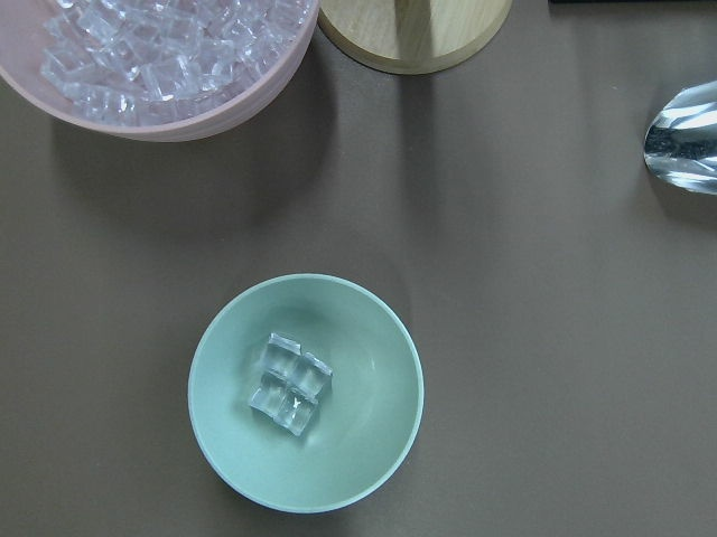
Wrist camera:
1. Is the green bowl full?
No, it is mostly empty, with just a few clear cubes in it.
2. If you measured straight from pixel <193, 45> to the wooden stand at <415, 27> with a ruler, what would you get (mm)? A rough figure will do.
151 mm
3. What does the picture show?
A pale green bowl holding a few clear cubes sits on a grey-brown surface, with a pink bowl of many clear pieces, a round wooden object and a shiny metallic object partly in view.
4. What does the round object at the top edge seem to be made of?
It seems to be made of light-coloured wood.
